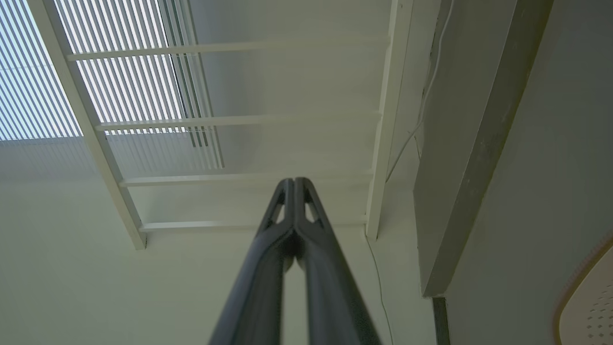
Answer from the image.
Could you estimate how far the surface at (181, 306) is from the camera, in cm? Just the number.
98.2
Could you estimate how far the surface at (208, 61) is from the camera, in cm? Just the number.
91.7
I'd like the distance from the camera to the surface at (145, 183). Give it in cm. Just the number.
87.1
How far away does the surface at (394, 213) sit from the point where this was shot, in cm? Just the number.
106.2
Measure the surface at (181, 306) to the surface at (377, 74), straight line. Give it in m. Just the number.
1.071
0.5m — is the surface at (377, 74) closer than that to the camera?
no
